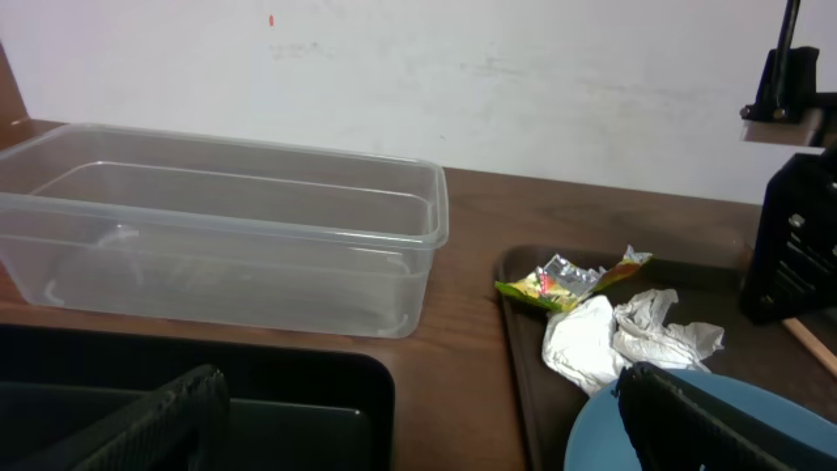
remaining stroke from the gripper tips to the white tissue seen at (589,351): 0.168 metres
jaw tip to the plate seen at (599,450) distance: 0.194 metres
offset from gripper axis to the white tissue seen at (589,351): right: 0.122 metres, then down: 0.137 metres
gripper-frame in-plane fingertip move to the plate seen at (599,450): right: 0.101 metres, then down: 0.140 metres
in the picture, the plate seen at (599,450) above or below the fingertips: below
